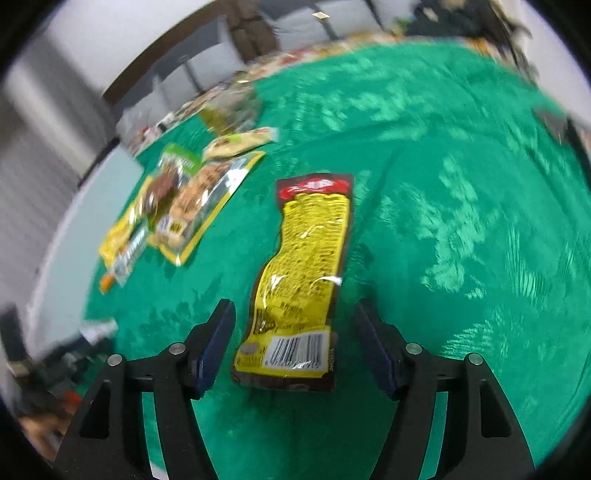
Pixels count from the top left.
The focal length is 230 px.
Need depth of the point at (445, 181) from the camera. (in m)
0.154 meters
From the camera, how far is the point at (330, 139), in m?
0.236 meters
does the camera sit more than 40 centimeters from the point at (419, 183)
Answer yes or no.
no
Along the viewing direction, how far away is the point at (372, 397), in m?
0.107 meters
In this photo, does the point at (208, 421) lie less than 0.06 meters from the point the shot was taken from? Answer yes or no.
no
